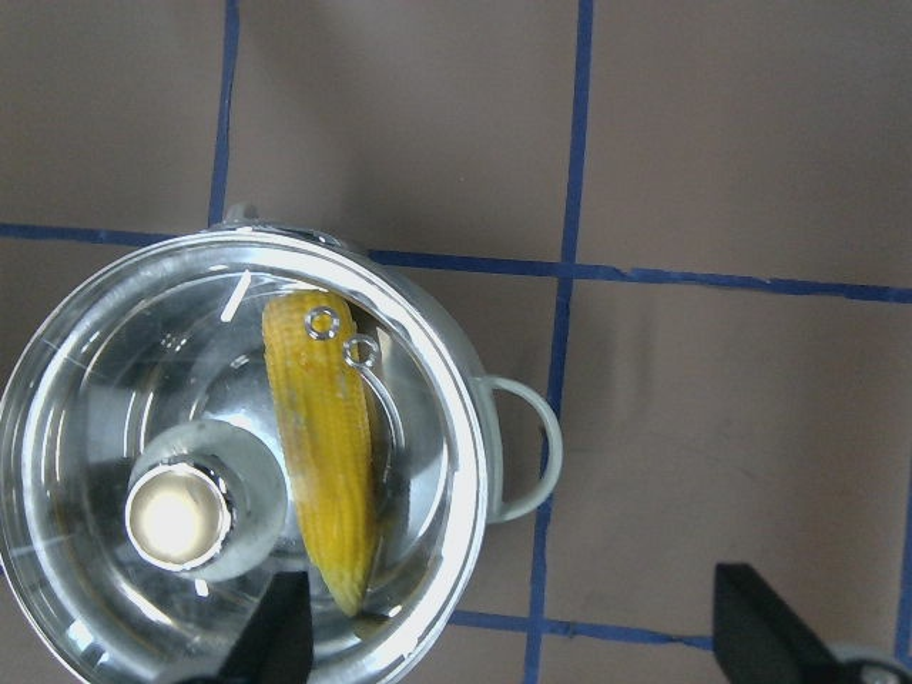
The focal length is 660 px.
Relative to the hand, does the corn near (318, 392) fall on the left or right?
Relative to the gripper, the corn near (318, 392) is on the left.
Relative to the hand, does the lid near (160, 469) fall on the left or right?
Relative to the gripper, the lid near (160, 469) is on the left.
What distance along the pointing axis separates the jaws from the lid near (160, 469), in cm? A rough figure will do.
The forward distance from the fingertips along the approach axis to the lid near (160, 469) is 10 centimeters.
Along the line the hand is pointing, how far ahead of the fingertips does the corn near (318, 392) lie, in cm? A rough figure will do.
For the fingertips to be even with the corn near (318, 392), the arm must advance 20 centimeters.
